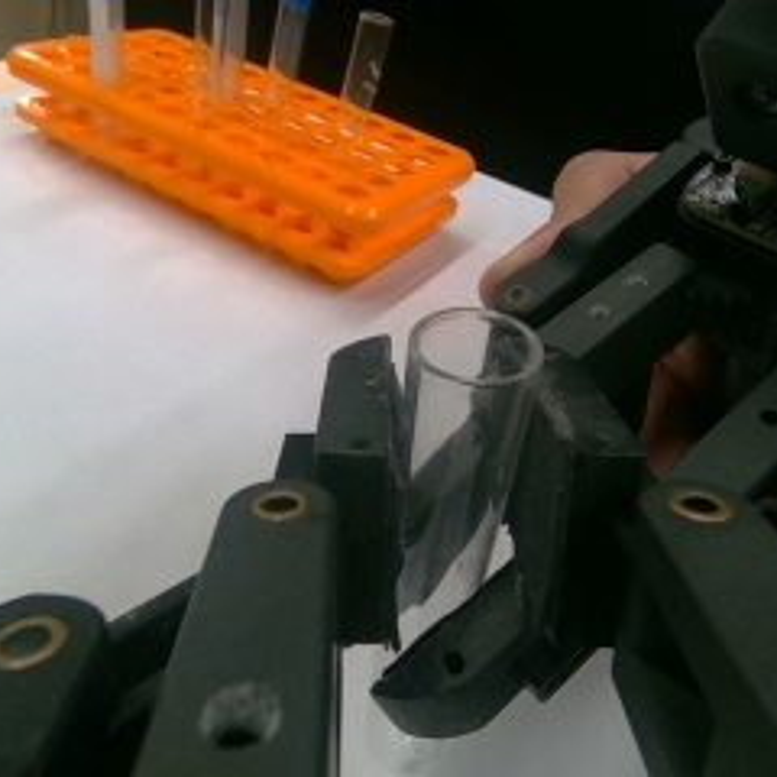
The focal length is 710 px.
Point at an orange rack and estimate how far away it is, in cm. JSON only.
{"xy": [325, 182], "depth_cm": 32.9}
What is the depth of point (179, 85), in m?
0.389
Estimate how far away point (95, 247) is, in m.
0.334
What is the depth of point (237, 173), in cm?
33.7
